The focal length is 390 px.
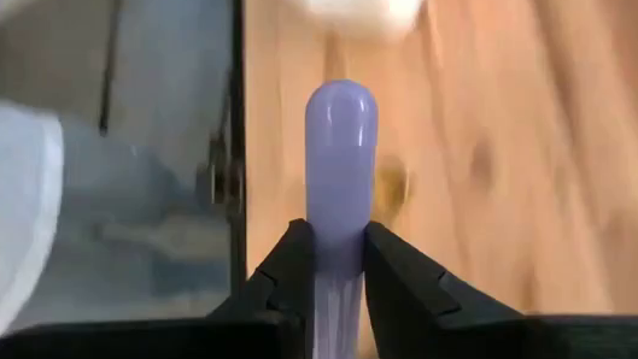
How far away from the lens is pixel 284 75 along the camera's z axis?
0.460 meters

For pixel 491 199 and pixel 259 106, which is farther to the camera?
pixel 259 106

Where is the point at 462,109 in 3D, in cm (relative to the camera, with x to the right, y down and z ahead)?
(13.1, -6.5, 35.9)

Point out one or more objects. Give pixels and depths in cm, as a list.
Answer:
- smooth lilac utensil handle (338,145): 9.2 cm

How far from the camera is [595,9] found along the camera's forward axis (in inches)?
12.83

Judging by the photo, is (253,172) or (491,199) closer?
(491,199)

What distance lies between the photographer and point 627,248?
0.285m

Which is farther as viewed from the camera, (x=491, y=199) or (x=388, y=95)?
(x=388, y=95)

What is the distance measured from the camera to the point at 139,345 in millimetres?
34

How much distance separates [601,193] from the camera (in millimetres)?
299

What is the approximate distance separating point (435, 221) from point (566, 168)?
110 mm

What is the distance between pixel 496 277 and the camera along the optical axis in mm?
319

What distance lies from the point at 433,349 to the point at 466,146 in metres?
0.315

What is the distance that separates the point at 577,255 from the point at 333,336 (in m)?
0.268

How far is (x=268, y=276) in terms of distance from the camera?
0.071m

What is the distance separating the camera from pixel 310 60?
447 mm

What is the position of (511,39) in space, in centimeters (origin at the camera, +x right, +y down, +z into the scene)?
(17.4, -12.7, 35.2)

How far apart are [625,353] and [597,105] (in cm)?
34.3
